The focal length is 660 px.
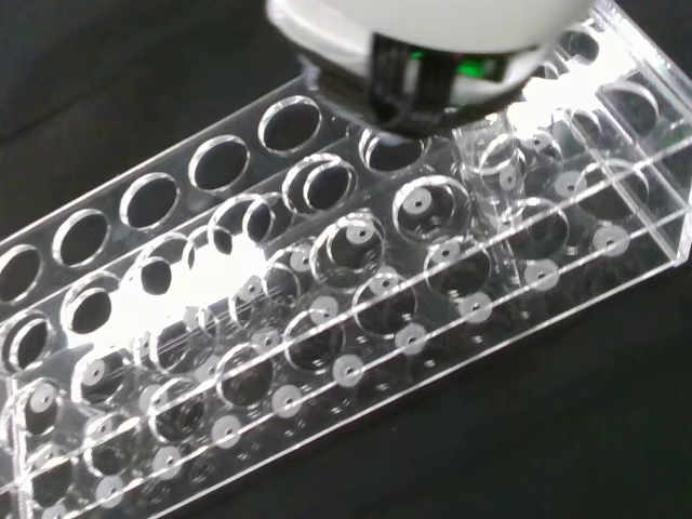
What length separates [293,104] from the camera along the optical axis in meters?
0.201

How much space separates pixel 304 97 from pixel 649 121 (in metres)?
0.094

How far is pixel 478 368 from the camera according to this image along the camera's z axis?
0.714ft

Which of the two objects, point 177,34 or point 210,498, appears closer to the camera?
point 210,498

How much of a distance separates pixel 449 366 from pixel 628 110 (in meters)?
0.096

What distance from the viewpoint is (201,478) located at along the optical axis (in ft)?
0.761

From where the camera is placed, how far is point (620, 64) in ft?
0.548

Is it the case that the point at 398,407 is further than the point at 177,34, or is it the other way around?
the point at 177,34

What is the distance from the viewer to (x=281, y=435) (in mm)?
229

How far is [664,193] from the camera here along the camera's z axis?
184 millimetres

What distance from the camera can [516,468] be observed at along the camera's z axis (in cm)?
20.1

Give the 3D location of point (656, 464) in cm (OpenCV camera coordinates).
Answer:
(8.7, 5.8, 18.9)

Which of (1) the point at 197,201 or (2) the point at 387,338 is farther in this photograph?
(2) the point at 387,338

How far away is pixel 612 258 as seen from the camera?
0.215 metres

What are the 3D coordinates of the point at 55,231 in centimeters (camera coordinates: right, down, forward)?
(-9.2, -0.9, 20.9)

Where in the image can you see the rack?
(323, 313)

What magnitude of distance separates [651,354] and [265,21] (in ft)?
0.764

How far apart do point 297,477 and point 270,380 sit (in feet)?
0.112
